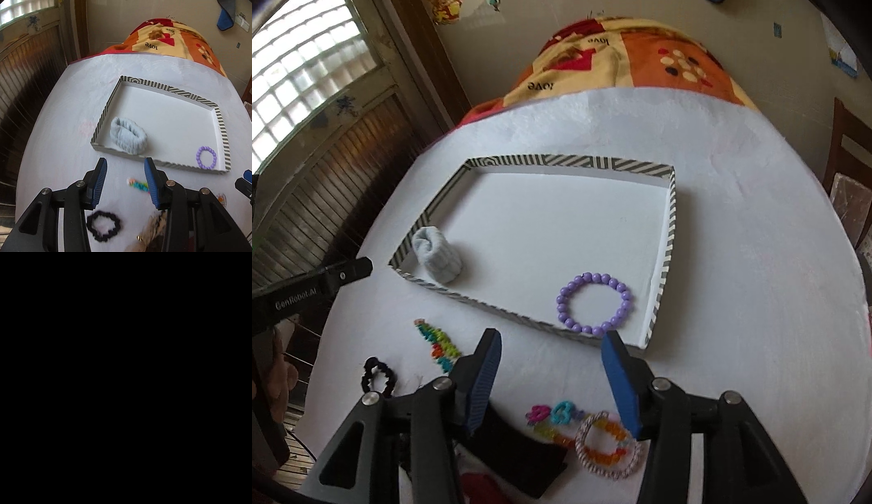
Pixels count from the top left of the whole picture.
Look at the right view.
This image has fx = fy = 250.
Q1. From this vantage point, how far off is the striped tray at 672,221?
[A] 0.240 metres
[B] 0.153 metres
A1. [A] 0.240 metres

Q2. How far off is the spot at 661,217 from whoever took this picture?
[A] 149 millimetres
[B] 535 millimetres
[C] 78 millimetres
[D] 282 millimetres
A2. [D] 282 millimetres

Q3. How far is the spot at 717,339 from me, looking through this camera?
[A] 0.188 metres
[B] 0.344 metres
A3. [A] 0.188 metres

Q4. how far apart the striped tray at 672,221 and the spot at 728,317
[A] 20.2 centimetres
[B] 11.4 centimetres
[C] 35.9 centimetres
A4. [B] 11.4 centimetres

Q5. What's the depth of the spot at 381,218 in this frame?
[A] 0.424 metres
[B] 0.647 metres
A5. [A] 0.424 metres

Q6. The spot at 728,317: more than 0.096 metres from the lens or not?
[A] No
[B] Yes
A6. [B] Yes

